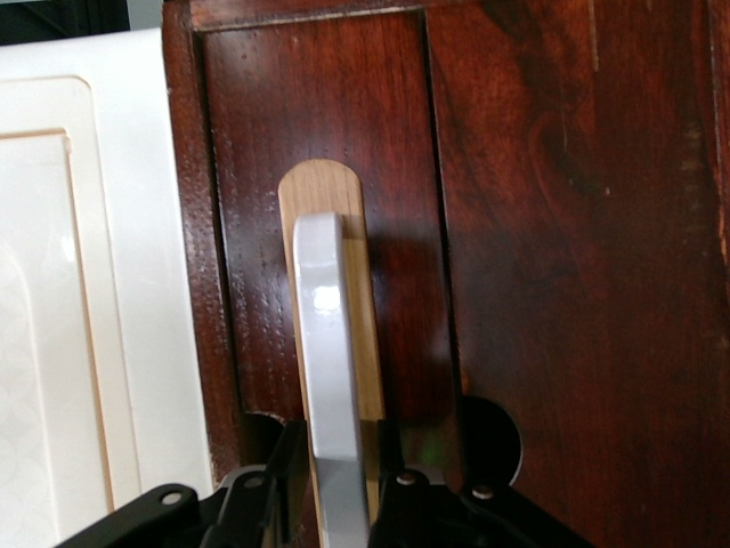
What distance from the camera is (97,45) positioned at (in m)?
0.164

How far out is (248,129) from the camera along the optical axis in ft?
0.527

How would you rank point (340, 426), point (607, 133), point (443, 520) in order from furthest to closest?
point (607, 133), point (340, 426), point (443, 520)

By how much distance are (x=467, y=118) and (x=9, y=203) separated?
0.173 m

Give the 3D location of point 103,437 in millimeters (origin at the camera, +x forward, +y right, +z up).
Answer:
(171, -103, -61)

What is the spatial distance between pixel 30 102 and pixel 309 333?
13.9 centimetres

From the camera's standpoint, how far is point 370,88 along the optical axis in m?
0.158

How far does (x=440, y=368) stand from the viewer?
16.2 cm

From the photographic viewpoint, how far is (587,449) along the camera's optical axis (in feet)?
0.533

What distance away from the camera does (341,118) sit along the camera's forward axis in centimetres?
15.9

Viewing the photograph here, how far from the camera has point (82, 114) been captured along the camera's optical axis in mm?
163

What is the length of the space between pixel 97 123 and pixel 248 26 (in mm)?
66

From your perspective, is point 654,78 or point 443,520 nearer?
point 443,520

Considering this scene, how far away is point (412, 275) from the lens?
6.33 inches

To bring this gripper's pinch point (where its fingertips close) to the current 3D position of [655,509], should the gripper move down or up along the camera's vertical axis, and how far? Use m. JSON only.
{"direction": "down", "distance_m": 0.033}

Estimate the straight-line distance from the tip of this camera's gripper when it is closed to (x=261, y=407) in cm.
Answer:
2.9

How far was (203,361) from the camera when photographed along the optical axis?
166 mm

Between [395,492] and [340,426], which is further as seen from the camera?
[340,426]

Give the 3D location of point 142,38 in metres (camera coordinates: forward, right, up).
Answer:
(0.163, -0.084, 0.090)

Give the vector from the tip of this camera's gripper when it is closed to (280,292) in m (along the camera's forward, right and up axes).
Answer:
(0.001, -0.021, 0.048)

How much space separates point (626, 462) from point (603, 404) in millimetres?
24

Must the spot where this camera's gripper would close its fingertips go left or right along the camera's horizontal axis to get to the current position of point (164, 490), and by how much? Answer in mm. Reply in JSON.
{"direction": "left", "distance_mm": 38}

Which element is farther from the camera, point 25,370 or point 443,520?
point 25,370

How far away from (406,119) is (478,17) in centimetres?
4.3

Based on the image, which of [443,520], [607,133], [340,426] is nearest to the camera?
[443,520]

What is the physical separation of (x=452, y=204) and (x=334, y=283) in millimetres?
56

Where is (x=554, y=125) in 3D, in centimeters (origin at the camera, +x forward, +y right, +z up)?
(15.6, 6.6, 5.5)
